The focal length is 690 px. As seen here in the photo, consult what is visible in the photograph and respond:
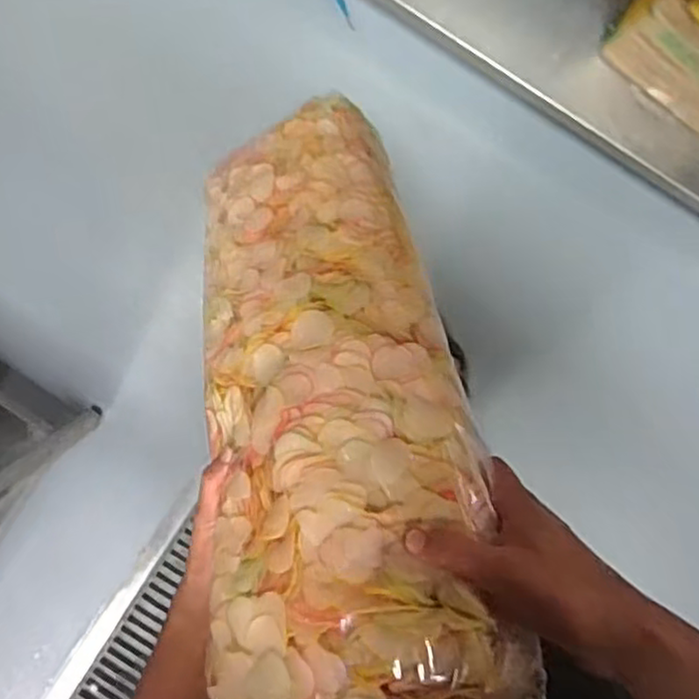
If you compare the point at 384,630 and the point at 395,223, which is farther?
the point at 395,223

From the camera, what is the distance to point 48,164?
1511mm

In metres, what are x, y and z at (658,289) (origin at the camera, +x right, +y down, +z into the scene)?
(0.572, -0.115, 1.358)

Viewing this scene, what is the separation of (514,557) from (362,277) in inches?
8.99

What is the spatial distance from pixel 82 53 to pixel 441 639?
4.836ft

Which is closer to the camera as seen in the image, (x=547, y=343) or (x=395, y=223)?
(x=395, y=223)

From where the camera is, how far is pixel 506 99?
3.735 ft

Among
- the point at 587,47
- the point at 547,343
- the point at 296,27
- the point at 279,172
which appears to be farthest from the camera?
the point at 547,343

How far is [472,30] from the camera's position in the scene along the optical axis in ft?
3.44

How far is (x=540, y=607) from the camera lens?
393mm

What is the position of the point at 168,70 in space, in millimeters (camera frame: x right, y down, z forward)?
(-396, -610, 1443)

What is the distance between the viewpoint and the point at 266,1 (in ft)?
4.34

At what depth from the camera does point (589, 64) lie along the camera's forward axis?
3.393ft

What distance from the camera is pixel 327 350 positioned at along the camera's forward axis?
481mm

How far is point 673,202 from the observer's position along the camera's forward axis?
1.21m

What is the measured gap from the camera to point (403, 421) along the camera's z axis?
1.461 ft

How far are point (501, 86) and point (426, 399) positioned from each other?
2.713 feet

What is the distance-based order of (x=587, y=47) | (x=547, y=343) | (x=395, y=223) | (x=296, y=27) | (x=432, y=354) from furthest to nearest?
(x=547, y=343)
(x=296, y=27)
(x=587, y=47)
(x=395, y=223)
(x=432, y=354)

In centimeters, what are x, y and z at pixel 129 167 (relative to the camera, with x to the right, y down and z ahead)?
(-51.9, -42.9, 155.6)

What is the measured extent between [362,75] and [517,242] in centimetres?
44.0

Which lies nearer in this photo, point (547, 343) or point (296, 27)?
point (296, 27)

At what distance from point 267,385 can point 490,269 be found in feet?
3.29

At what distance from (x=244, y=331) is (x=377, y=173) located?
0.21 meters
